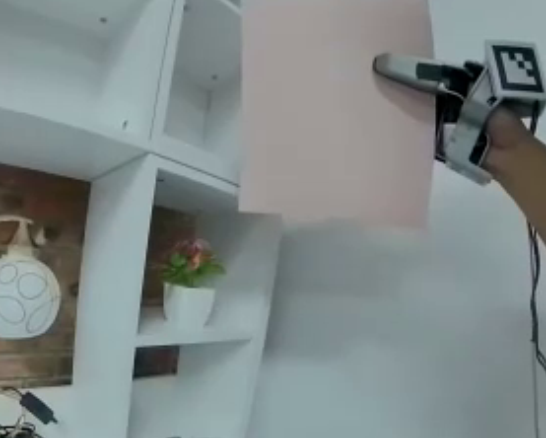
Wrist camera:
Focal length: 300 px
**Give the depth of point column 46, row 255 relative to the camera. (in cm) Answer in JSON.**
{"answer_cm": 48.4}

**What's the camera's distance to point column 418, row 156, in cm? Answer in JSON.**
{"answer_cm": 37.3}

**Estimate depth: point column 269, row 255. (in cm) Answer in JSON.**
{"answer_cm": 57.3}

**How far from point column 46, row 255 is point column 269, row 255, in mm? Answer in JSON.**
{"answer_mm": 453}

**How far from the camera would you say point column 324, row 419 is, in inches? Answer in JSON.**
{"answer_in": 23.6}

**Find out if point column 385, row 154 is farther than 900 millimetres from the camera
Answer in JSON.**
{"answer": false}

